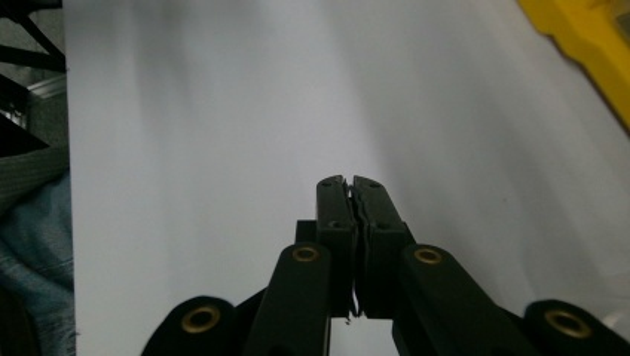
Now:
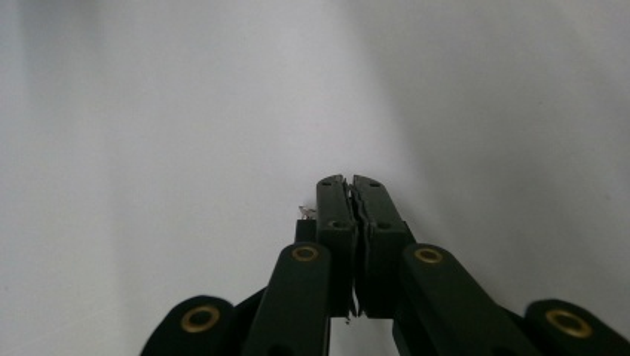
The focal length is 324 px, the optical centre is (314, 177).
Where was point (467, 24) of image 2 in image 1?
[429, 85]
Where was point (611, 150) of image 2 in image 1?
[511, 168]
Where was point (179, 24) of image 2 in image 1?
[242, 78]
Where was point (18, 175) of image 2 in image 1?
[137, 174]
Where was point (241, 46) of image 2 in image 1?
[283, 94]
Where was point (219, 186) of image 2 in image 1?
[268, 184]
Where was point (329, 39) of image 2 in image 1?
[341, 92]
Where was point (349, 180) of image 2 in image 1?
[350, 180]
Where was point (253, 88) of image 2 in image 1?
[291, 122]
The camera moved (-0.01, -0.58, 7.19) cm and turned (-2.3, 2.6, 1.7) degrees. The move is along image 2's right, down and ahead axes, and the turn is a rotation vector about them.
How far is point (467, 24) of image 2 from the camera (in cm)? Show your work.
Match in image 1: (429, 85)
Lens distortion: small
Without the rotation = (429, 85) rotated by (2.3, -2.6, -1.7) degrees = (411, 69)
Disparity in x = 411 − 467 = -56 px
Pixels from centre = 411 − 314 = 97 px
Depth = (focal length × move right − pixels from centre × move ahead) ÷ disparity = (324 × (-0.01) − 97 × 7.19) ÷ (-56) = (-3.24 − 697.43) ÷ (-56) = -700.67 ÷ (-56) = 12.5 cm
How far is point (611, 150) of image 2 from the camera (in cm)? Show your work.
Match in image 1: (511, 168)
Lens distortion: small
Without the rotation = (511, 168) rotated by (2.3, -2.6, -1.7) degrees = (491, 150)
Disparity in x = 491 − 611 = -120 px
Pixels from centre = 491 − 314 = 177 px
Depth = (focal length × move right − pixels from centre × move ahead) ÷ disparity = (324 × (-0.01) − 177 × 7.19) ÷ (-120) = (-3.24 − 1272.63) ÷ (-120) = -1275.87 ÷ (-120) = 10.6 cm
